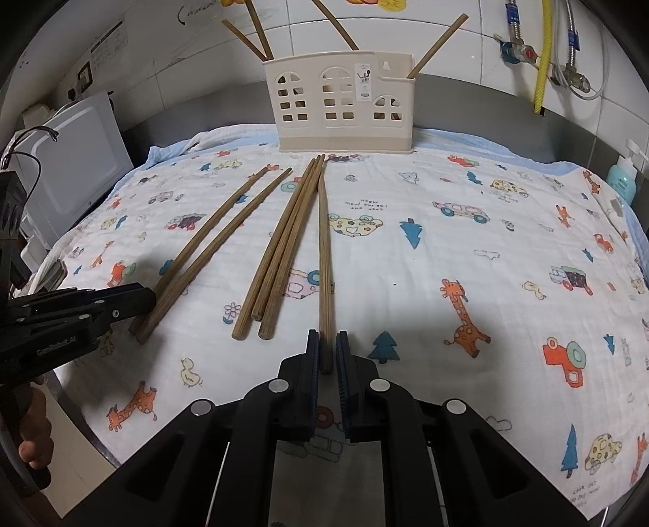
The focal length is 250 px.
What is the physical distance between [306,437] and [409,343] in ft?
0.26

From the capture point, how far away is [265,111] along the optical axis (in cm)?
37.5

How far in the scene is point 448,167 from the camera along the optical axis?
0.26 m

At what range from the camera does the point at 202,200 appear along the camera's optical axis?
0.26 m

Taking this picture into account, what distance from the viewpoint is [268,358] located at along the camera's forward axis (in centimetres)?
12.8

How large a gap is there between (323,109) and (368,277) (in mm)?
244

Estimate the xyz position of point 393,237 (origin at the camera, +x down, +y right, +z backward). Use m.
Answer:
(-0.029, 0.052, -0.182)

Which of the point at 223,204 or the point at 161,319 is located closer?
the point at 161,319

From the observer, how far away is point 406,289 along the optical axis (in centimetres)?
14.9

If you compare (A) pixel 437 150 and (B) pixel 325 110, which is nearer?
(B) pixel 325 110

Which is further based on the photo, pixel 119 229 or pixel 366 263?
pixel 119 229

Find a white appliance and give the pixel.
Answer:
(77, 161)

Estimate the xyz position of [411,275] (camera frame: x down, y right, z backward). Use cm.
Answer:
(0.0, 5.7, -15.6)

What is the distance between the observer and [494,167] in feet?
0.88

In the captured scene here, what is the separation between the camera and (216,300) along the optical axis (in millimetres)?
158

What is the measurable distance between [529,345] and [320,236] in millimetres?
166

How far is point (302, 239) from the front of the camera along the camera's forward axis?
19.0 centimetres

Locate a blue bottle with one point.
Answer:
[623, 178]

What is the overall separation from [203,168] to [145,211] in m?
0.12
